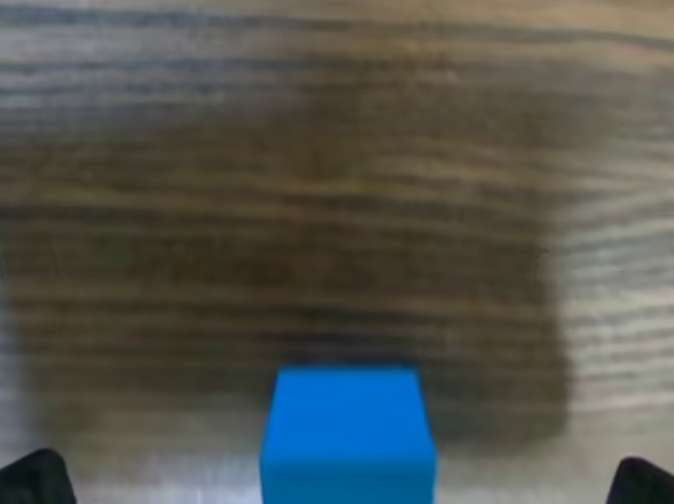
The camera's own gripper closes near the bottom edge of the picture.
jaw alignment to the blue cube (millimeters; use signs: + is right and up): +1, +16
